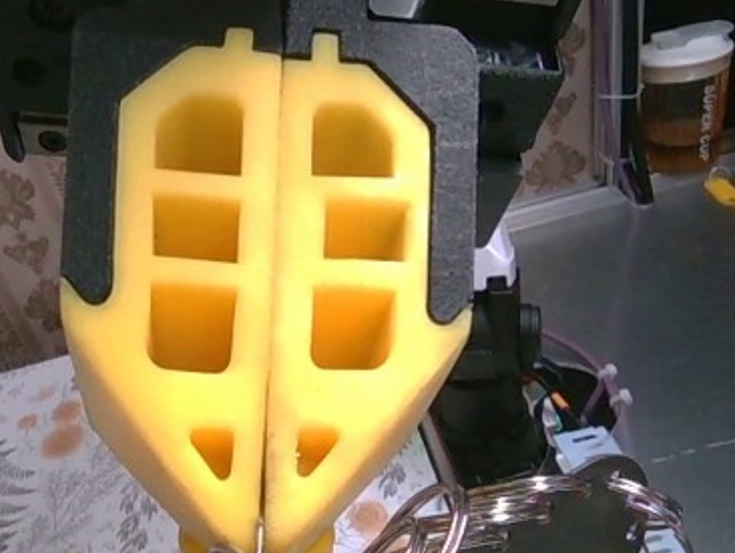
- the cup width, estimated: 8 cm.
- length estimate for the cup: 14 cm.
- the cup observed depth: 75 cm.
